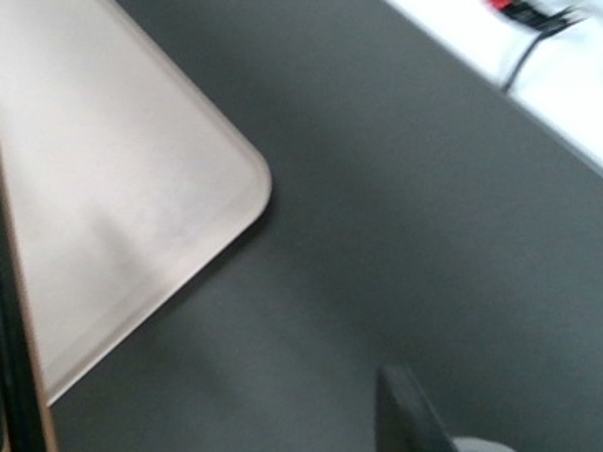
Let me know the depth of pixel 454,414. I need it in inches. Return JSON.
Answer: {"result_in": 17.1}
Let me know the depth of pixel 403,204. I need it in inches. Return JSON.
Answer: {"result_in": 17.9}
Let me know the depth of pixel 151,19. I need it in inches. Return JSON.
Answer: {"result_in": 18.8}
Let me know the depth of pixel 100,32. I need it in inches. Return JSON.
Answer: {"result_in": 18.8}
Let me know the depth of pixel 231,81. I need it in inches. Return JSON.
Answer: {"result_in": 18.5}
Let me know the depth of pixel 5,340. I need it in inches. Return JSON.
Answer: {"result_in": 5.9}
